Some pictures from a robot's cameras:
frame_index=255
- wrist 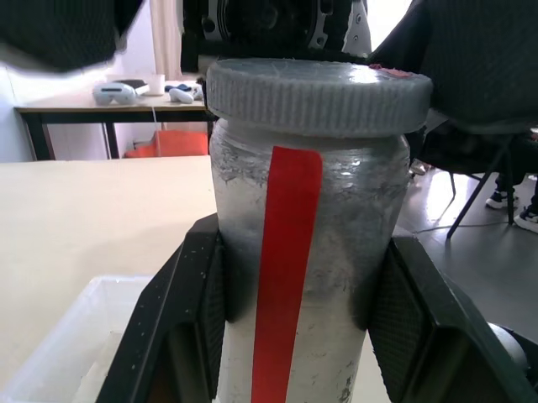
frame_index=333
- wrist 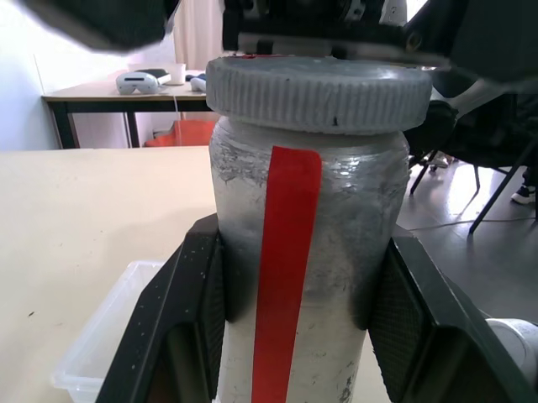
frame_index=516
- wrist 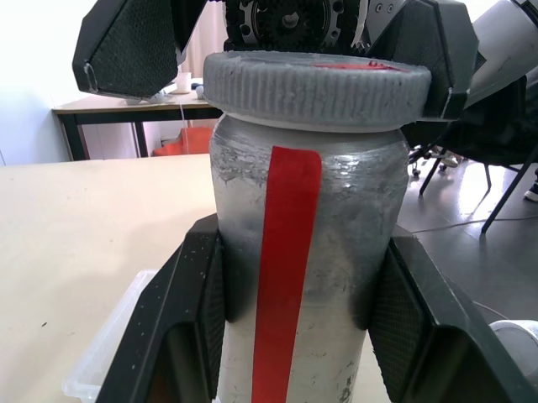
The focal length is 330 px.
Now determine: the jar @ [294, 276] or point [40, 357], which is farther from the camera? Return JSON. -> {"result": "point [40, 357]"}
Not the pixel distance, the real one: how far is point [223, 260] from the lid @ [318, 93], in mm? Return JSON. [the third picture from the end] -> {"result_mm": 45}
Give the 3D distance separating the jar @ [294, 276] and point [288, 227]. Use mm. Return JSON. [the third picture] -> {"result_mm": 12}
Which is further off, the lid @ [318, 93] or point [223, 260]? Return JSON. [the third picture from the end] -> {"result": "point [223, 260]"}
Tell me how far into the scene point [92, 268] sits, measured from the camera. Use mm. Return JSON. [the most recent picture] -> {"result_mm": 330}
